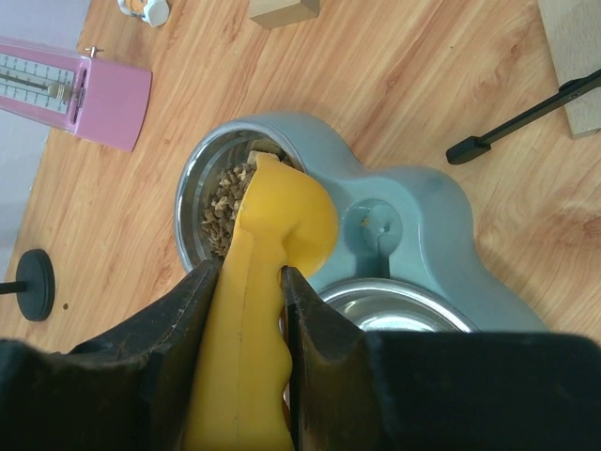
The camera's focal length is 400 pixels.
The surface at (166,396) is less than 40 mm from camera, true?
No.

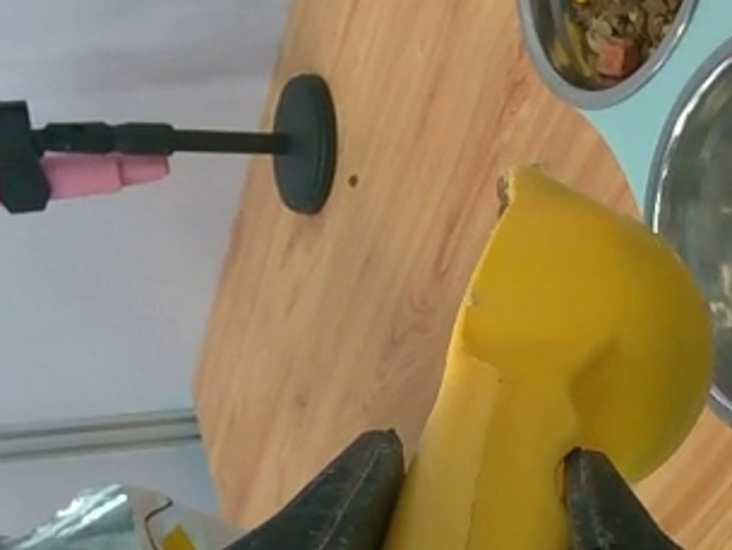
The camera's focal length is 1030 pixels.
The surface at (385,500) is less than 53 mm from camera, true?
No.

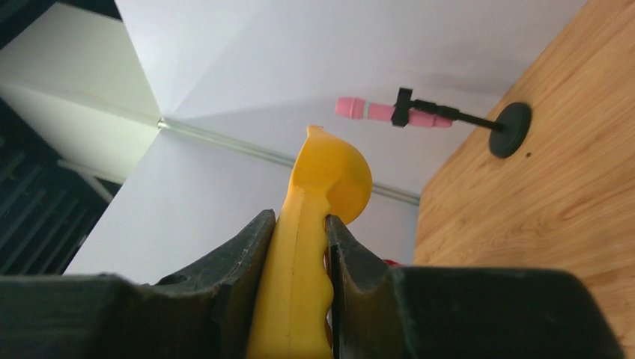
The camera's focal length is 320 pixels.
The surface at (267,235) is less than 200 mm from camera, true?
Yes.

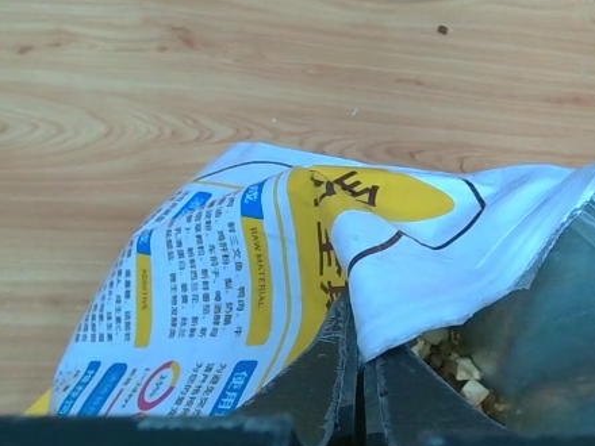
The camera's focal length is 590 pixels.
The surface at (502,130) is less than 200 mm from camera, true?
No.

